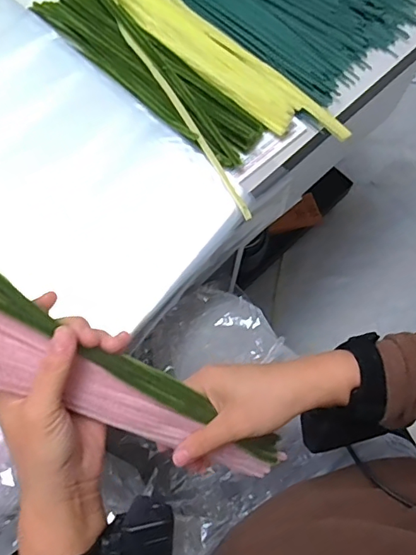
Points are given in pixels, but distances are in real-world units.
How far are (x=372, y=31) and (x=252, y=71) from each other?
16.9cm

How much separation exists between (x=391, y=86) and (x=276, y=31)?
2.463 ft

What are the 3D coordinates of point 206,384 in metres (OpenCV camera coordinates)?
(-0.001, 0.080, 0.361)

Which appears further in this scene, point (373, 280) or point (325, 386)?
point (373, 280)

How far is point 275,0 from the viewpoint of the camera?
0.613 metres

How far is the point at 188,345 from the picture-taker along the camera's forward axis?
0.534 meters

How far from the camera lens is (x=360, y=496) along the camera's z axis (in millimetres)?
462

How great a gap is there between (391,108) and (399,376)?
1027 millimetres

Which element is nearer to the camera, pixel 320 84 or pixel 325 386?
pixel 325 386

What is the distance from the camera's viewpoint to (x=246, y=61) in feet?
1.871

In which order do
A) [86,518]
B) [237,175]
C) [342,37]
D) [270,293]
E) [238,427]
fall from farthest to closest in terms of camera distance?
[270,293], [342,37], [237,175], [238,427], [86,518]

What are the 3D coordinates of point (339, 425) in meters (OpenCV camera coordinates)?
(0.103, 0.117, 0.381)

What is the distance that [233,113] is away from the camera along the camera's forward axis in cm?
53.1

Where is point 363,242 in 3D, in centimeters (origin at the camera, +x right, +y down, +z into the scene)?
(35.3, -7.9, 111.5)

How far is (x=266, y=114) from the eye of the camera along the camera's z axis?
0.533 m

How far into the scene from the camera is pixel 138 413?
0.333 meters

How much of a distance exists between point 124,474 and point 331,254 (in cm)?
68.4

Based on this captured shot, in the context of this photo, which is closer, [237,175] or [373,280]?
[237,175]

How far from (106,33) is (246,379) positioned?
0.431 metres

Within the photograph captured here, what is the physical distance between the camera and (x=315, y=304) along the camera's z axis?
1056 millimetres

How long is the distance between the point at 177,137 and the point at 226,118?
0.185 feet

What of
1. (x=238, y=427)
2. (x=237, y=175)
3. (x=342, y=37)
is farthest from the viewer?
(x=342, y=37)

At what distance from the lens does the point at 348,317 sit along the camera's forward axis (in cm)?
105.3
